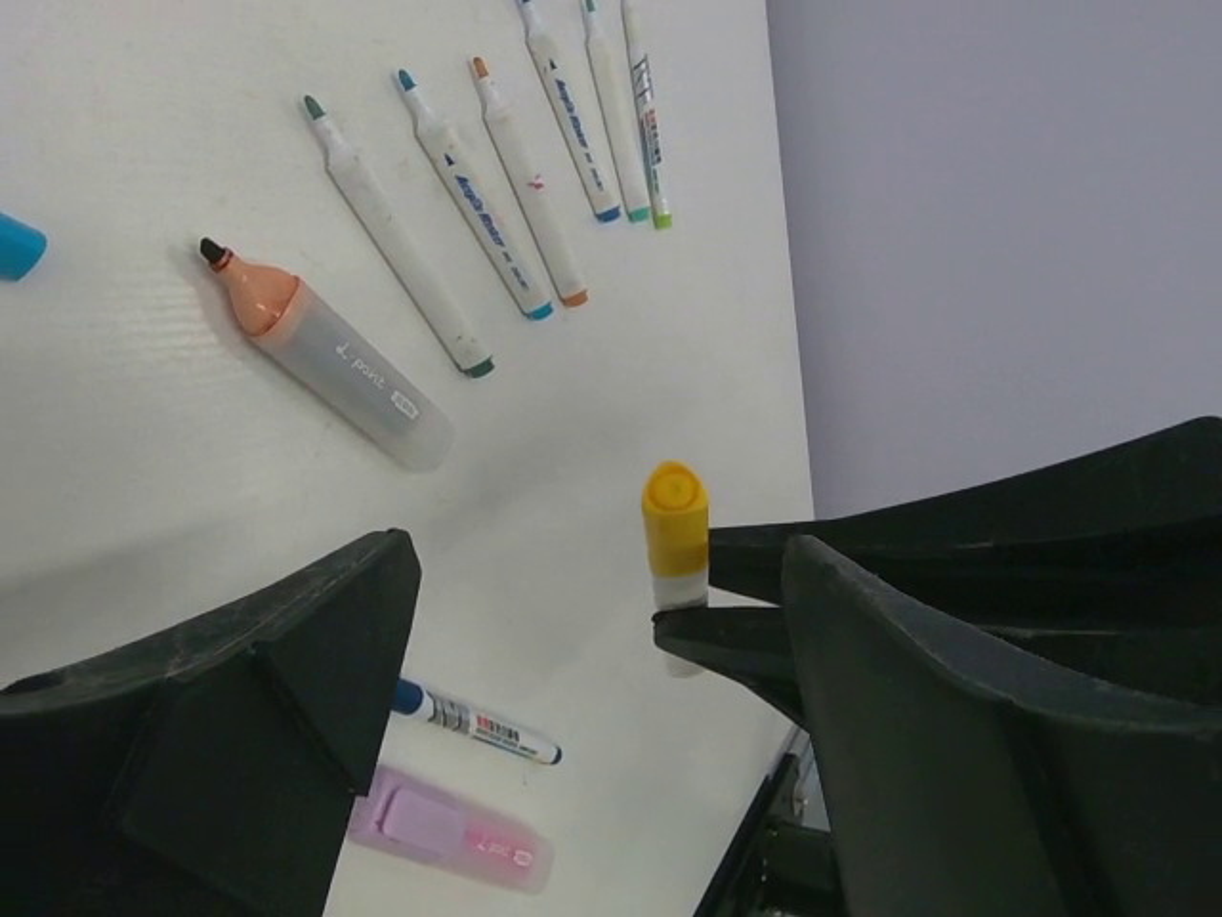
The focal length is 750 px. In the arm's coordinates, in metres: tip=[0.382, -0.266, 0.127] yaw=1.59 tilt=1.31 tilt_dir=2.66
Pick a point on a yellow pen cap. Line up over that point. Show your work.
Yellow pen cap: pixel (676, 497)
Spot straight below the gripper: (233, 544)
Offset right in the image ≈ -0.004 m
Offset up in the image ≈ 0.009 m
Image right, in the arm's axes = (cos(yaw), sin(yaw)) = (cos(1.59), sin(1.59)) = (-0.019, 1.000)
Image up, in the arm's axes = (-sin(yaw), cos(yaw)) = (-1.000, -0.019)
Move = offset right × image right + offset up × image up = -0.004 × (-0.019, 1.000) + 0.009 × (-1.000, -0.019) = (-0.009, -0.004) m
New position = tip + move = (0.382, -0.266) + (-0.009, -0.004) = (0.373, -0.270) m
Length of the move = √((-0.009)² + (-0.004)²) = 0.010 m
Already lined up (within 0.02 m)? 0.010 < 0.02, so yes
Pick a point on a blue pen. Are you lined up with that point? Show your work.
Blue pen: pixel (417, 702)
Spot straight below the gripper: (233, 544)
Offset right in the image ≈ 0.069 m
Offset up in the image ≈ -0.053 m
Image right, in the arm's axes = (cos(yaw), sin(yaw)) = (cos(1.59), sin(1.59)) = (-0.019, 1.000)
Image up, in the arm's axes = (-sin(yaw), cos(yaw)) = (-1.000, -0.019)
Move = offset right × image right + offset up × image up = 0.069 × (-0.019, 1.000) + (-0.053) × (-1.000, -0.019) = (0.052, 0.070) m
New position = tip + move = (0.382, -0.266) + (0.052, 0.070) = (0.434, -0.196) m
Length of the move = √(0.052² + 0.070²) = 0.087 m
Lined up (within 0.02 m)? 0.087 ≥ 0.02, so no
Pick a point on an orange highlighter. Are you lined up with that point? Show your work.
Orange highlighter: pixel (281, 314)
Spot straight below the gripper: (233, 544)
Offset right in the image ≈ 0.000 m
Offset up in the image ≈ 0.064 m
Image right, in the arm's axes = (cos(yaw), sin(yaw)) = (cos(1.59), sin(1.59)) = (-0.019, 1.000)
Image up, in the arm's axes = (-sin(yaw), cos(yaw)) = (-1.000, -0.019)
Move = offset right × image right + offset up × image up = 0.000 × (-0.019, 1.000) + 0.064 × (-1.000, -0.019) = (-0.064, -0.001) m
New position = tip + move = (0.382, -0.266) + (-0.064, -0.001) = (0.318, -0.267) m
Length of the move = √((-0.064)² + (-0.001)²) = 0.064 m
Lined up (within 0.02 m)? 0.064 ≥ 0.02, so no
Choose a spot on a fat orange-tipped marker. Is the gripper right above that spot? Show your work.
Fat orange-tipped marker: pixel (527, 182)
Spot straight below the gripper: (233, 544)
Offset right in the image ≈ 0.114 m
Offset up in the image ≈ 0.156 m
Image right, in the arm's axes = (cos(yaw), sin(yaw)) = (cos(1.59), sin(1.59)) = (-0.019, 1.000)
Image up, in the arm's axes = (-sin(yaw), cos(yaw)) = (-1.000, -0.019)
Move = offset right × image right + offset up × image up = 0.114 × (-0.019, 1.000) + 0.156 × (-1.000, -0.019) = (-0.158, 0.111) m
New position = tip + move = (0.382, -0.266) + (-0.158, 0.111) = (0.224, -0.155) m
Length of the move = √((-0.158)² + 0.111²) = 0.193 m
Lined up (within 0.02 m)? 0.193 ≥ 0.02, so no
